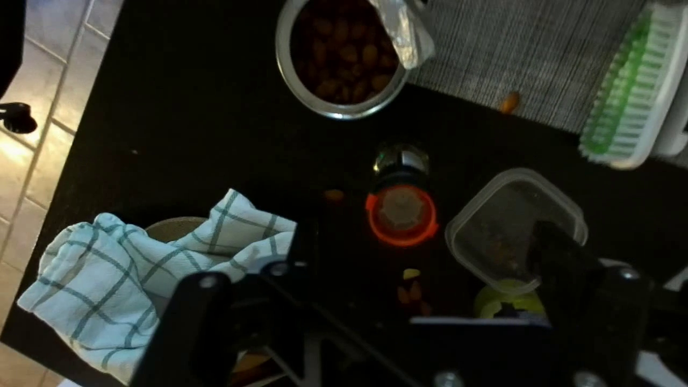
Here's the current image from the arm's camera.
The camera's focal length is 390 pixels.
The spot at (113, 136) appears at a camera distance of 14.2 inches.
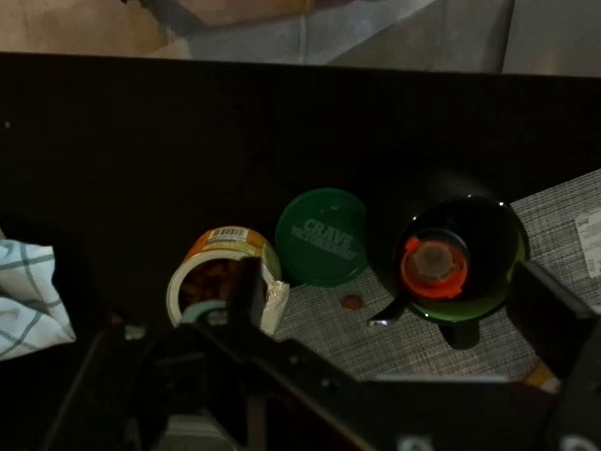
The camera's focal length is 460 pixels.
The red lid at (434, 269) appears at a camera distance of 11.2 inches.
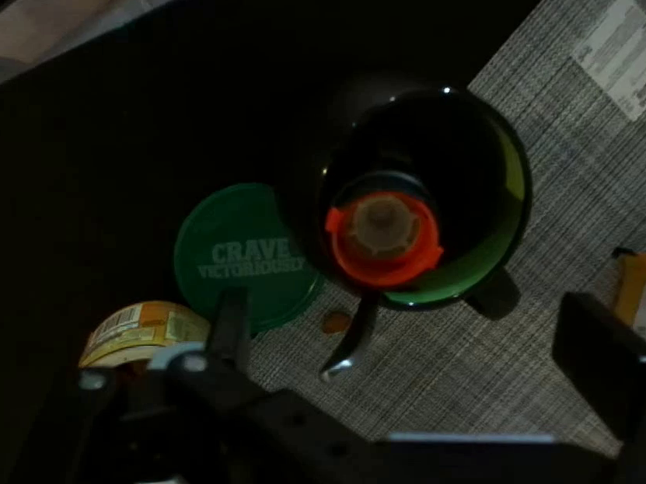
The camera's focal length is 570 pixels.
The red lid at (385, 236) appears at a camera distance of 8.5 inches.
